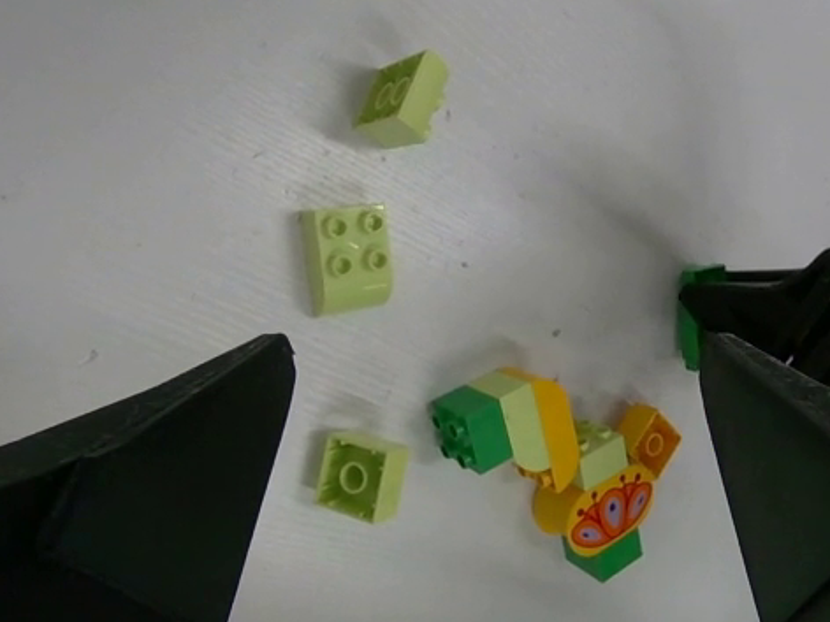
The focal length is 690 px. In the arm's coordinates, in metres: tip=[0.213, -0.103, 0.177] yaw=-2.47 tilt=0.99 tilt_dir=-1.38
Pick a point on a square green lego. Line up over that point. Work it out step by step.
Square green lego: at (343, 239)
Going straight down, the gripper lands at: (271, 295)
Error right in the picture ≈ 0.024 m
Error up in the picture ≈ 0.024 m
Picture right, in the arm's axes = (cos(yaw), sin(yaw)) = (cos(-2.47), sin(-2.47)) = (-0.783, -0.622)
Picture up, in the arm's axes = (-sin(yaw), cos(yaw)) = (0.622, -0.783)
Move = error right * picture right + error up * picture up = 0.024 * (-0.783, -0.622) + 0.024 * (0.622, -0.783) = (-0.004, -0.034) m
Goal = tip + move = (0.213, -0.103) + (-0.004, -0.034) = (0.209, -0.137) m
Length of the move = sqrt((-0.004)^2 + (-0.034)^2) = 0.034 m
Lined up to begin with (within 0.02 m)? 0.034 >= 0.02, so no
